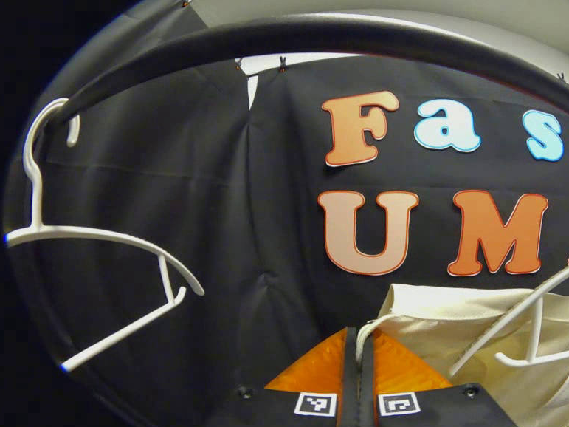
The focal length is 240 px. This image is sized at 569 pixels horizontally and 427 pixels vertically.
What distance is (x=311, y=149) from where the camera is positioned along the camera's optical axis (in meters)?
0.82

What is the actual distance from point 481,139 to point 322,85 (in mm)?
676

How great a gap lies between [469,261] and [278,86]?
1093 mm

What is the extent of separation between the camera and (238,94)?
875 mm

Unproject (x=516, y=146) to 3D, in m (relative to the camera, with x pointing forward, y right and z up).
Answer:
(0.482, 0.760, 0.287)

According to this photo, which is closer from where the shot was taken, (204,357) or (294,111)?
(204,357)

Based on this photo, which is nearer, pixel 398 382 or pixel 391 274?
pixel 398 382

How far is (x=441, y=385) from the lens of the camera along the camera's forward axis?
5.5 centimetres

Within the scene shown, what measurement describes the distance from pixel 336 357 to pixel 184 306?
1.952 ft

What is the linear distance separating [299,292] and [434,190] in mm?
635

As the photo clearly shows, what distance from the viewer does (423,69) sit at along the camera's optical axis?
0.68m

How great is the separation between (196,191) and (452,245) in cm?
78.9

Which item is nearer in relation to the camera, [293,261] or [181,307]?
[181,307]

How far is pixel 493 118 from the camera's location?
523 mm

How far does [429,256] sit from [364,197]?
296mm

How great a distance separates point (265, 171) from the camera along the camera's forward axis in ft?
2.98

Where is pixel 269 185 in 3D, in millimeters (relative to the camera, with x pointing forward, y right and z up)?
(899, -60, 118)

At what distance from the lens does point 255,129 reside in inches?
37.21

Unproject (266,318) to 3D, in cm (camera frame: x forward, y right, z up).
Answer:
(78.8, -8.8, -42.3)

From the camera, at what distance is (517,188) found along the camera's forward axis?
473 millimetres

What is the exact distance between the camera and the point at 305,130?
0.84 m
